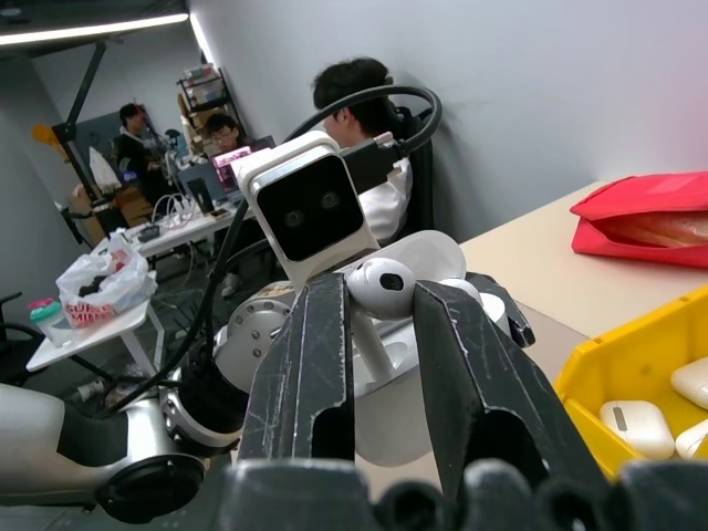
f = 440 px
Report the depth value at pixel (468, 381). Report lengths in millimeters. 63 mm.
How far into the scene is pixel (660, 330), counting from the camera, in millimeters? 312 mm.
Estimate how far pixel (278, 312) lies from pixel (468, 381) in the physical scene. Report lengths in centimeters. 19.8 cm.
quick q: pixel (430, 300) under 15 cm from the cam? Yes.
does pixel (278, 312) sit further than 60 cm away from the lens No.
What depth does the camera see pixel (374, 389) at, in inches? 4.9 in.
